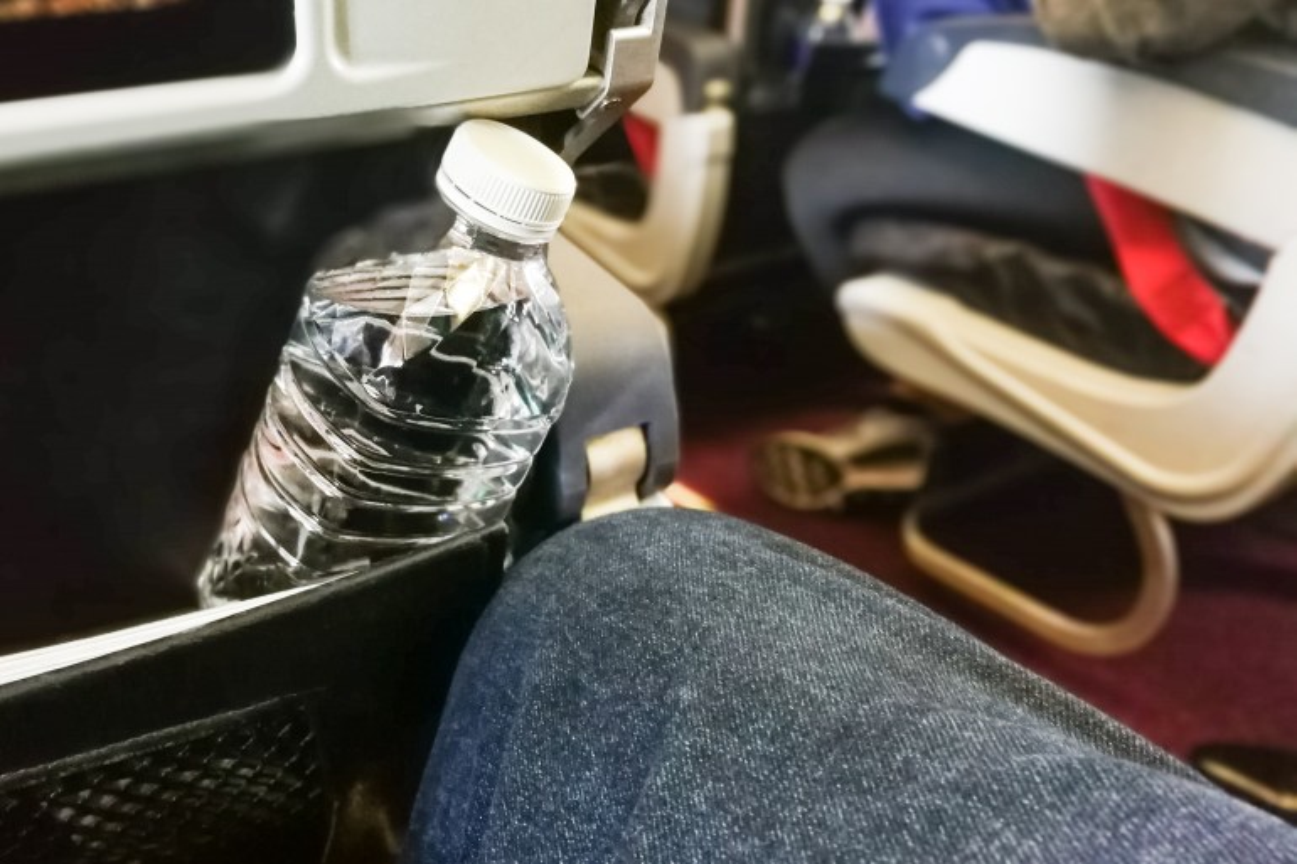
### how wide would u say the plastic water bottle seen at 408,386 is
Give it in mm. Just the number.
68

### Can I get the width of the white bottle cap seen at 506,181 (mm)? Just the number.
28

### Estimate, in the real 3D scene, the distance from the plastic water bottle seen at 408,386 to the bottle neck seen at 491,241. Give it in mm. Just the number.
57

